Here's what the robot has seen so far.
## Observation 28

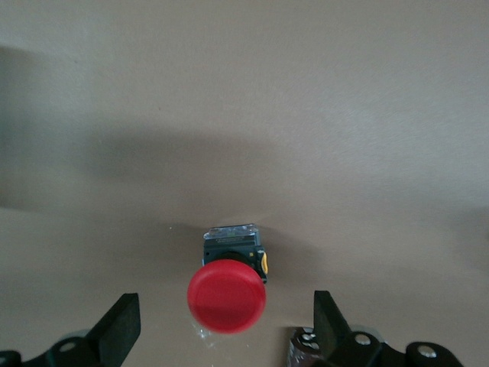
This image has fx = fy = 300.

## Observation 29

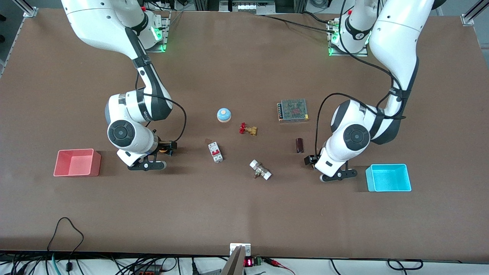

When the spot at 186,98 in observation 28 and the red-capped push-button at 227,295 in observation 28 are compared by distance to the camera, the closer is the red-capped push-button at 227,295 in observation 28.
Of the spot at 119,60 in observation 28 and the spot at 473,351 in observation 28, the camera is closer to the spot at 119,60 in observation 28.
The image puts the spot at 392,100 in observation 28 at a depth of 19.9 cm.
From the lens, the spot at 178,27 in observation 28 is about 19.3 cm away.
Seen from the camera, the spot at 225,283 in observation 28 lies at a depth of 13.8 cm.
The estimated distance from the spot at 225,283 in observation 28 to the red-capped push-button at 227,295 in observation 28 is 0.6 cm.
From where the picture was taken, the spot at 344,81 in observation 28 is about 19.7 cm away.
